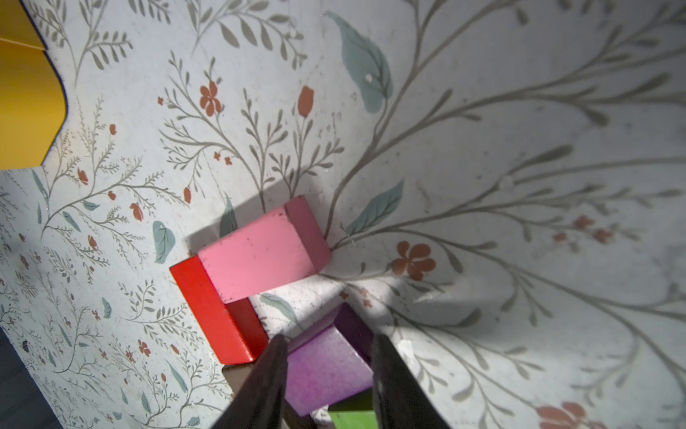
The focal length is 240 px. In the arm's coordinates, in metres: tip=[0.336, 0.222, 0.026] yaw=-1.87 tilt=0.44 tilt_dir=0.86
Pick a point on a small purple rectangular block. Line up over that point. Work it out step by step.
Small purple rectangular block: pixel (327, 375)
Going straight down, the gripper lands at: (338, 339)
Gap right in the image ≈ -0.005 m
Gap up in the image ≈ -0.020 m
Image right, in the arm's axes = (cos(yaw), sin(yaw)) = (cos(-1.87), sin(-1.87)) = (-0.295, -0.956)
Image up, in the arm's axes = (-sin(yaw), cos(yaw)) = (0.956, -0.295)
Move = gap right × image right + gap up × image up = -0.005 × (-0.295, -0.956) + (-0.020) × (0.956, -0.295) = (-0.018, 0.011) m
Goal = tip + move = (0.336, 0.222) + (-0.018, 0.011) = (0.318, 0.233) m
Distance to move = √((-0.018)² + 0.011²) = 0.021 m
Already lined up (within 0.02 m)? 0.021 ≥ 0.02, so no
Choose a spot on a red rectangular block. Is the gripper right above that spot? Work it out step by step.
Red rectangular block: pixel (211, 309)
Going straight down, the gripper lands at: (338, 339)
Gap right in the image ≈ -0.072 m
Gap up in the image ≈ -0.008 m (measured in the arm's xy plane; from this camera angle, the point appears above the landing spot)
Image right, in the arm's axes = (cos(yaw), sin(yaw)) = (cos(-1.87), sin(-1.87)) = (-0.295, -0.956)
Image up, in the arm's axes = (-sin(yaw), cos(yaw)) = (0.956, -0.295)
Move = gap right × image right + gap up × image up = -0.072 × (-0.295, -0.956) + (-0.008) × (0.956, -0.295) = (0.014, 0.071) m
Goal = tip + move = (0.336, 0.222) + (0.014, 0.071) = (0.350, 0.293) m
Distance to move = √(0.014² + 0.071²) = 0.072 m
Lined up (within 0.02 m)? 0.072 ≥ 0.02, so no
